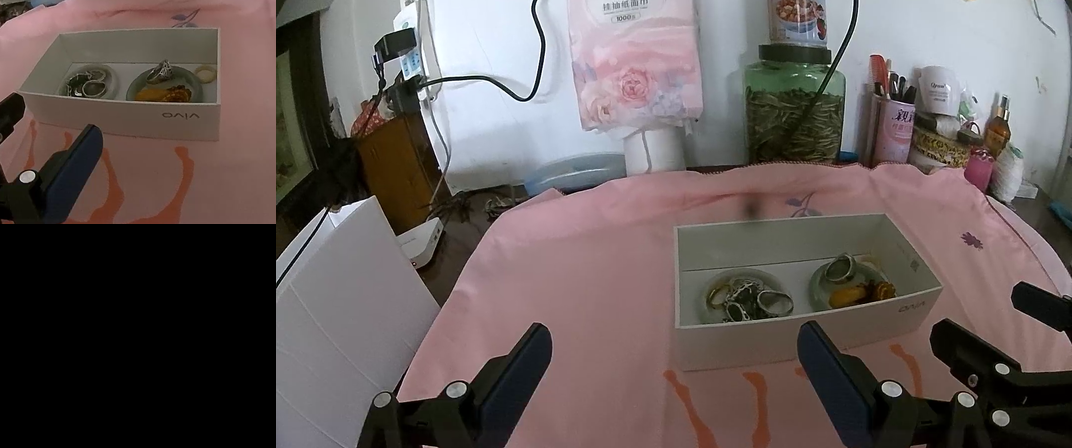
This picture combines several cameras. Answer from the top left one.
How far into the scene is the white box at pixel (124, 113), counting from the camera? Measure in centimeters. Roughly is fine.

I'd say 18 cm.

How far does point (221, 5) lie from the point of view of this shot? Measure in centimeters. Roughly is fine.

Point (221, 5) sits about 27 cm away.

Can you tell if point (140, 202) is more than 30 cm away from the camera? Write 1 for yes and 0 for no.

0

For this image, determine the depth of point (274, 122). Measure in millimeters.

Its depth is about 174 mm.

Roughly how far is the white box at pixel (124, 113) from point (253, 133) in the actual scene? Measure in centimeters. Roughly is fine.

About 10 cm, straight-line.

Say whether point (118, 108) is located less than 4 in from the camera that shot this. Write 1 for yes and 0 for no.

0

